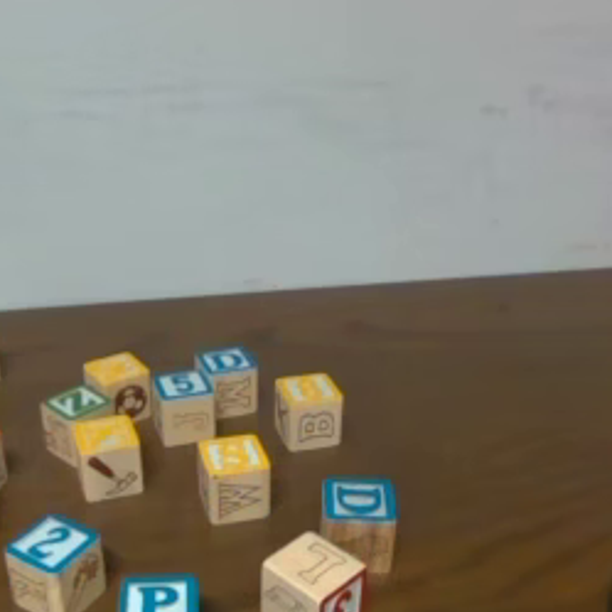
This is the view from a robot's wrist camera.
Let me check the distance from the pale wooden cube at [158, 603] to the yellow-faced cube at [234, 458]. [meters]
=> 0.101
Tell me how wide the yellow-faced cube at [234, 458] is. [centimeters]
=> 3.2
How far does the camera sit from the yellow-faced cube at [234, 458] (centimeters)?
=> 38.2
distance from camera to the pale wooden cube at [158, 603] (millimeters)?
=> 300
